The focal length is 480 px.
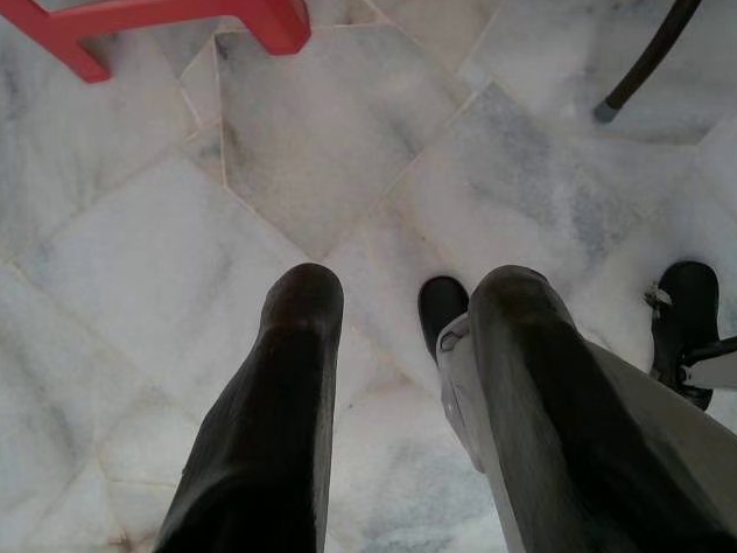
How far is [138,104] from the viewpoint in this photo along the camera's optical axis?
66.7cm

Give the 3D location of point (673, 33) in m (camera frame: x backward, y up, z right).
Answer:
(-0.474, 0.247, 0.310)

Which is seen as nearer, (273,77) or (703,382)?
(703,382)

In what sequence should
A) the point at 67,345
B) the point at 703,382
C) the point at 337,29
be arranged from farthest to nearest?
the point at 67,345, the point at 337,29, the point at 703,382

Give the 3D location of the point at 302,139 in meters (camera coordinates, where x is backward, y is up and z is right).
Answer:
(-0.647, 0.187, -0.090)

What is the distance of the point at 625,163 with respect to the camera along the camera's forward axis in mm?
610

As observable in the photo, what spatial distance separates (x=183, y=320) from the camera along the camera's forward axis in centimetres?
67.5

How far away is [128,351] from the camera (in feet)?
2.250

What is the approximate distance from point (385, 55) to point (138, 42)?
34.9 centimetres

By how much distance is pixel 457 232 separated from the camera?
2.081ft

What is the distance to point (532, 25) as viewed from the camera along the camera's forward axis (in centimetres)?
61.3

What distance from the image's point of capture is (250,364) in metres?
0.070

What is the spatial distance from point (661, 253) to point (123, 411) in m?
0.779

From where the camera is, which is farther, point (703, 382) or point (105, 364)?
point (105, 364)

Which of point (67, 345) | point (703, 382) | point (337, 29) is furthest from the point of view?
point (67, 345)

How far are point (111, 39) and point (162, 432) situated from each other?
56.4 centimetres

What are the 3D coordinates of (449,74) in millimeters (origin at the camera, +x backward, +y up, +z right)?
(-625, 269, 108)

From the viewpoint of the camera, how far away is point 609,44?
0.605m

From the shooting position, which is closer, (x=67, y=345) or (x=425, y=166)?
(x=425, y=166)

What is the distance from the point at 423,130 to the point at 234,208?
0.280 meters

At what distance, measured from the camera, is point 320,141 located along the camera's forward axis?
645 millimetres

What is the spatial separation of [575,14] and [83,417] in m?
0.885

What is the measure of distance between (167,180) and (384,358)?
39.4 cm
